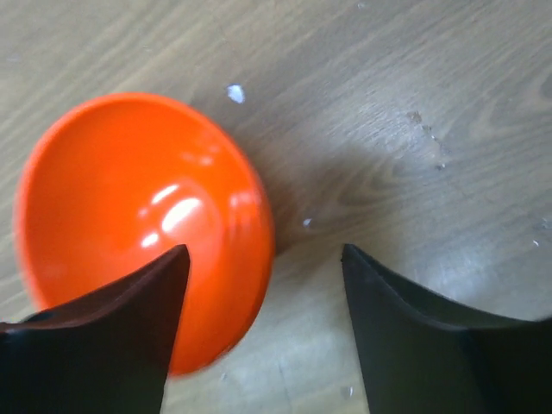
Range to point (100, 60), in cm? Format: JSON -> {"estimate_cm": 19.0}
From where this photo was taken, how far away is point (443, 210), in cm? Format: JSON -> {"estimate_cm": 15.3}
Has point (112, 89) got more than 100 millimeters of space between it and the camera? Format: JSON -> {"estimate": true}
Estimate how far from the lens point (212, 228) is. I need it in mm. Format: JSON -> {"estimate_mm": 168}
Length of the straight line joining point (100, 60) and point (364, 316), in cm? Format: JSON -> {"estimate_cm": 19.3}
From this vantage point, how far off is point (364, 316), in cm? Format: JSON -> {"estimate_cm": 11.4}
